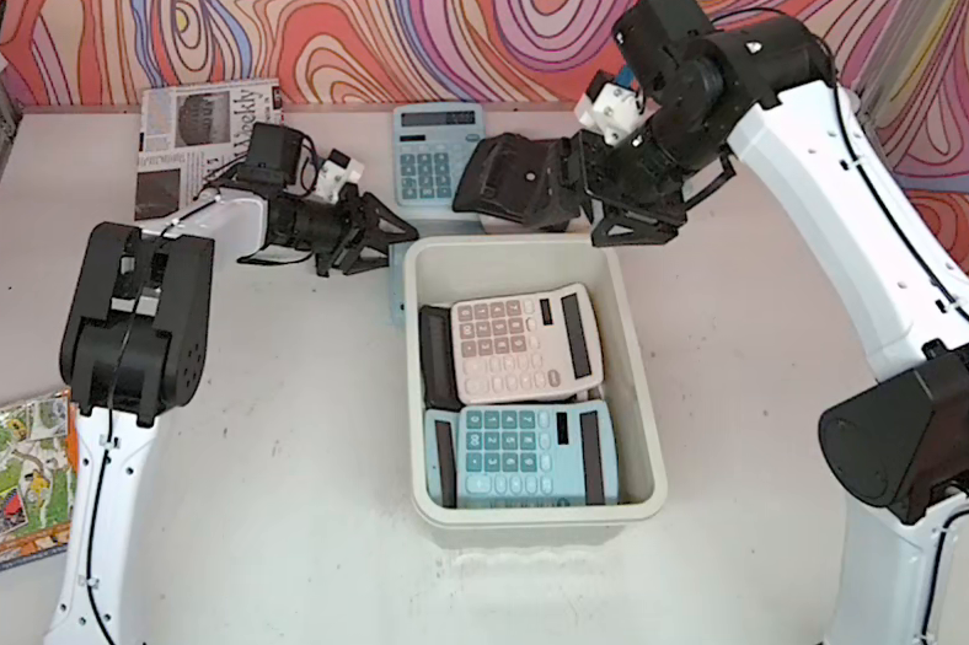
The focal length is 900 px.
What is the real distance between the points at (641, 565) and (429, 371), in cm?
27.0
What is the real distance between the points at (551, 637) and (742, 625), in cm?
17.6
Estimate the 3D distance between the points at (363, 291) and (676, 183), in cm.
44.7
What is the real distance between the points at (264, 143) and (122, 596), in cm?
45.7
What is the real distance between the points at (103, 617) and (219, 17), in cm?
73.1
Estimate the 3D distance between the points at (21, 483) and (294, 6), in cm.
63.1
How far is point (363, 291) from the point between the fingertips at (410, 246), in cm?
7.6
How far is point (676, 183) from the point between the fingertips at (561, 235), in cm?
14.2
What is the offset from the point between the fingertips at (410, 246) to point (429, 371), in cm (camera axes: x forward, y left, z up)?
-13.2, -1.8, -12.0
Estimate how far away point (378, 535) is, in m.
0.876
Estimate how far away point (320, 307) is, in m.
1.021
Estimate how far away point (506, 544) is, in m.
0.855
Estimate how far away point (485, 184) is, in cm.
107.3
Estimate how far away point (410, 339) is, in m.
0.844
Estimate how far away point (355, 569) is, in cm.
84.7
